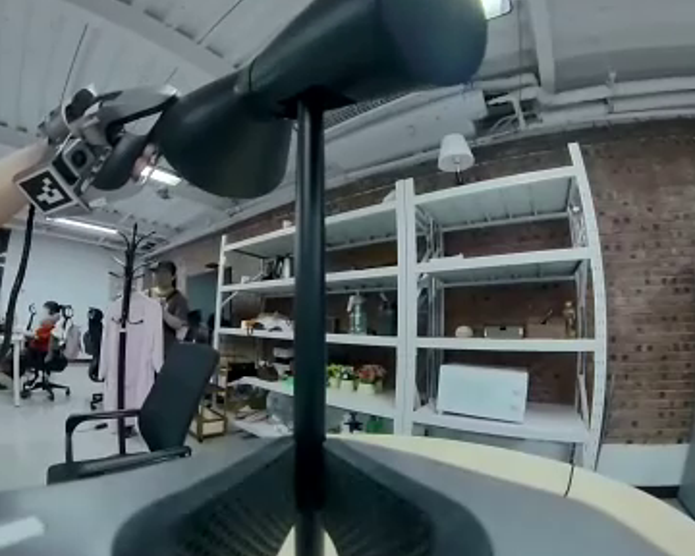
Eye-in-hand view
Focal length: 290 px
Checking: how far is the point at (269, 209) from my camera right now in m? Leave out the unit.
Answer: 3.52
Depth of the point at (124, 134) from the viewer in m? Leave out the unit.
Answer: 0.25
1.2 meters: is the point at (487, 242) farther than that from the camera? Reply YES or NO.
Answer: YES.
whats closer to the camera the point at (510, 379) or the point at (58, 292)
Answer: point at (510, 379)
